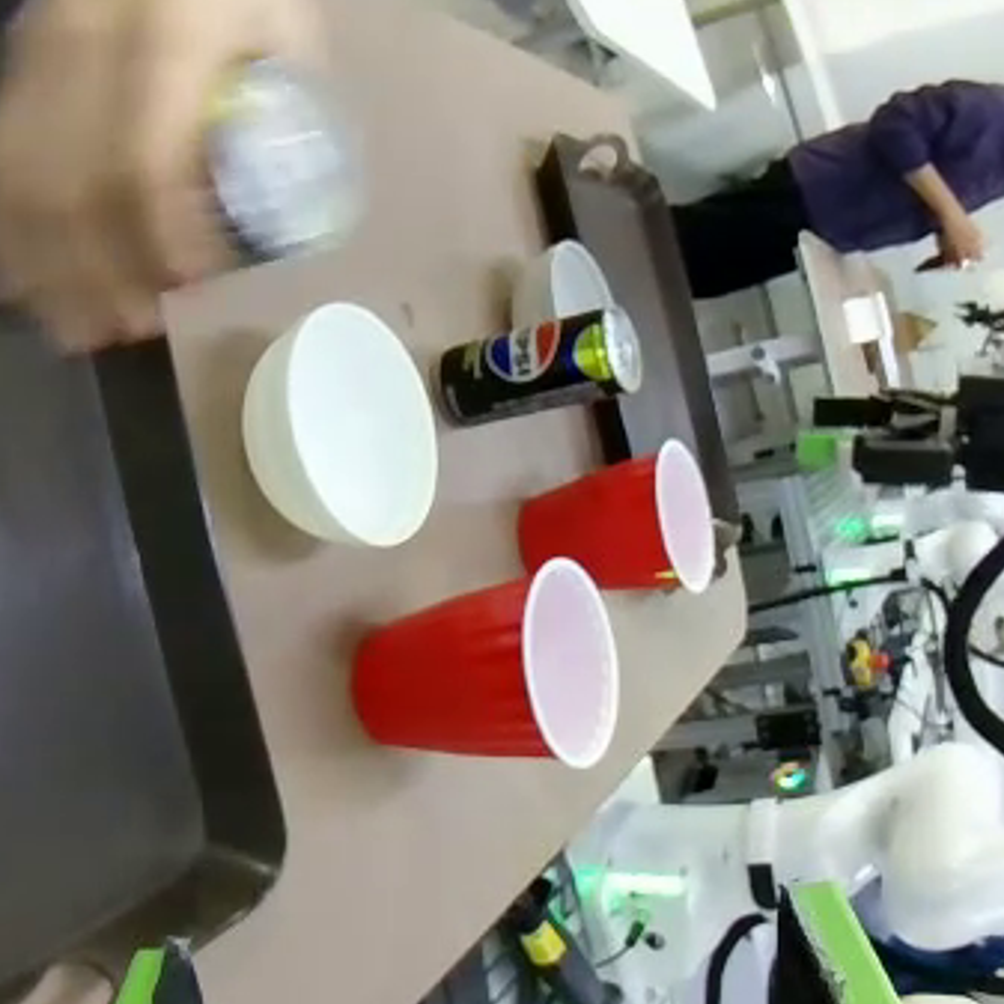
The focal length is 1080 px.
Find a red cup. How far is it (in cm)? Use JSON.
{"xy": [504, 671], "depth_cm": 45.6}
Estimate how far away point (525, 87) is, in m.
0.856
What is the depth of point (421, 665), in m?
0.489
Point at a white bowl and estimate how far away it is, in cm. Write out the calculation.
Pixel: (338, 418)
Edge pixels: (339, 305), (339, 543)
Size in the image = 543 - 305 = 238 px
True size ≈ 10.8 cm
Depth = focal length × true size / size in the image = 1080 × 10.8 / 238 = 49.0 cm
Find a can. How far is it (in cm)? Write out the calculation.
Pixel: (570, 358)
Edge pixels: (530, 328), (547, 406)
Size in the image = √((547 - 530)² + (406 - 328)²) = 80 px
True size ≈ 4.6 cm
Depth = focal length × true size / size in the image = 1080 × 4.6 / 80 = 62.1 cm
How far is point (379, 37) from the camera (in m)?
0.657
